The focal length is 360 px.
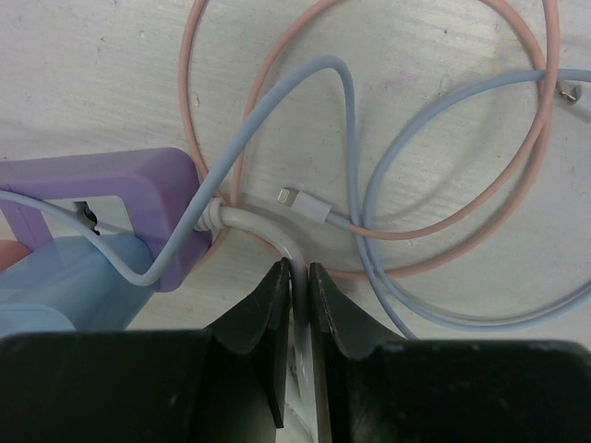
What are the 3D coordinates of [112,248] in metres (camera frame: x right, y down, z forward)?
(-0.066, 0.007, 0.125)

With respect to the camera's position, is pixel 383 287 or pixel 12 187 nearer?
pixel 12 187

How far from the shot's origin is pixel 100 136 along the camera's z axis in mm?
147

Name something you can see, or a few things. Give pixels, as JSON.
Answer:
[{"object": "white cord", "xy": [256, 226]}]

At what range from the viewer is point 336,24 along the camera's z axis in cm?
12.0

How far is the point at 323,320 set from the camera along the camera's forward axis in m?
0.088

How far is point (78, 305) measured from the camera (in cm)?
10.5

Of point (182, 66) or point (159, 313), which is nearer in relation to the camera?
point (182, 66)

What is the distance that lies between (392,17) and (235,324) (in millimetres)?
106

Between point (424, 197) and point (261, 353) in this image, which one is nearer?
point (261, 353)

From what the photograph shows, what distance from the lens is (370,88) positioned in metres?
0.127

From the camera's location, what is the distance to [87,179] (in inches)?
4.85

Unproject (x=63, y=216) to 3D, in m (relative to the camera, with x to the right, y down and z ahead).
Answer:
(-0.085, -0.004, 0.128)

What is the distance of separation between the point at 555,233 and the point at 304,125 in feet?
0.354

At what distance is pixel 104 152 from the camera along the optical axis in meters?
0.150

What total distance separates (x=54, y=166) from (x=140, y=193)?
0.151ft

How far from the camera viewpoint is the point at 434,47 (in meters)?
0.119

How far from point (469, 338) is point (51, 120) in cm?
20.7
